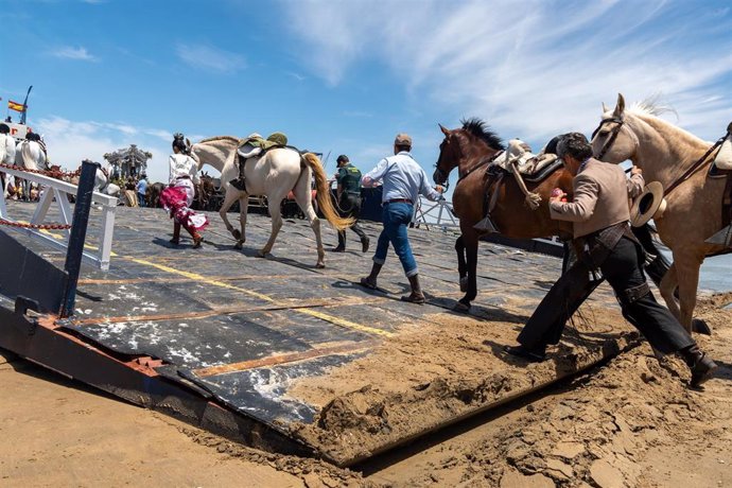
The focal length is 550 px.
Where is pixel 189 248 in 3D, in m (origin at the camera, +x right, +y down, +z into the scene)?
(-2.43, 0.07, 7.57)

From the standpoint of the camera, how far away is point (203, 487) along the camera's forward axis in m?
2.17

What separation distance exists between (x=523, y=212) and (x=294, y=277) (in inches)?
106

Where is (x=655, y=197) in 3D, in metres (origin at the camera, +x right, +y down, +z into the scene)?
(2.30, -0.37, 4.38)

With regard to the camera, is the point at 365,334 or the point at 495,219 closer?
the point at 365,334

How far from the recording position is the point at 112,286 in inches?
179

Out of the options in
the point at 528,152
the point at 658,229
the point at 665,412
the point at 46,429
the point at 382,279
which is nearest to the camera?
the point at 46,429

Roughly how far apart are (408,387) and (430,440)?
402 mm

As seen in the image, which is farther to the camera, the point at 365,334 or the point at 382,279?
the point at 382,279

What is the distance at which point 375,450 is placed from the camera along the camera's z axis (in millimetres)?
2395

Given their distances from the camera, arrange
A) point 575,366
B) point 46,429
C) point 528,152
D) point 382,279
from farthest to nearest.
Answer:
point 382,279 → point 528,152 → point 575,366 → point 46,429

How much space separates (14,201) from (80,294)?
10.9 meters

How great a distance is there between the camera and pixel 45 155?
13125 mm

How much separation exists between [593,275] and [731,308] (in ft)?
20.0

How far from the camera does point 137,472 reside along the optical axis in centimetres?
227

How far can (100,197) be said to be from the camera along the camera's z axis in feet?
12.9

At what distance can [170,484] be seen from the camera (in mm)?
2184

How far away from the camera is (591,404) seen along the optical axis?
3.11 m

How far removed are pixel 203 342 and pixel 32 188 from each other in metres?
16.3

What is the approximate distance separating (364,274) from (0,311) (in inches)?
183

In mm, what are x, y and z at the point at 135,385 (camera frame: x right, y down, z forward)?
(-1227, 753, 2922)

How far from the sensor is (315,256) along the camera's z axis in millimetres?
8789
